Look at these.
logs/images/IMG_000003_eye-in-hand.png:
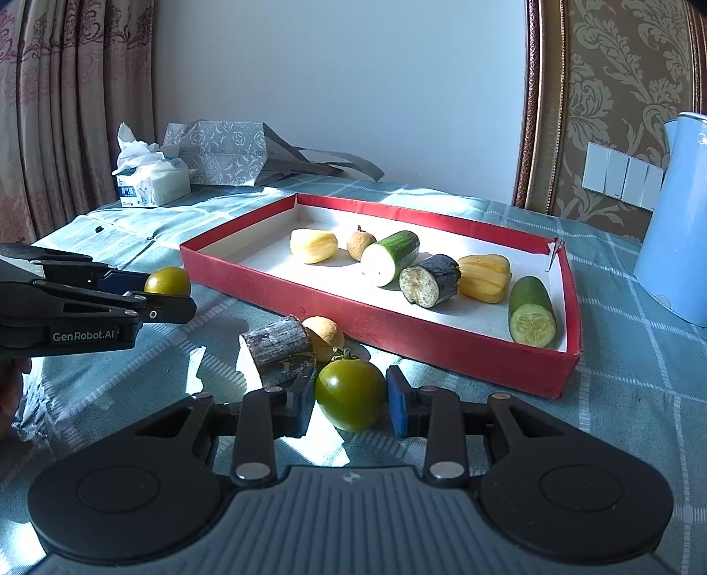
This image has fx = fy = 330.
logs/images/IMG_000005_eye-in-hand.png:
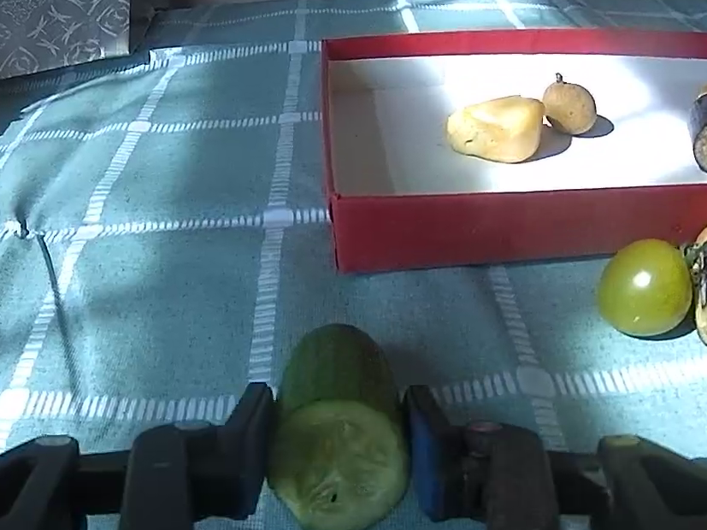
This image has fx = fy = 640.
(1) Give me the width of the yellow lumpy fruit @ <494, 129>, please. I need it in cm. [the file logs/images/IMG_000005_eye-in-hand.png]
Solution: Just about 3.1 cm.
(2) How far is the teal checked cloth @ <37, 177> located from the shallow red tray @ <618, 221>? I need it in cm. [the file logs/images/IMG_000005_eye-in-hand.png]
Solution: About 29.1 cm, straight-line.
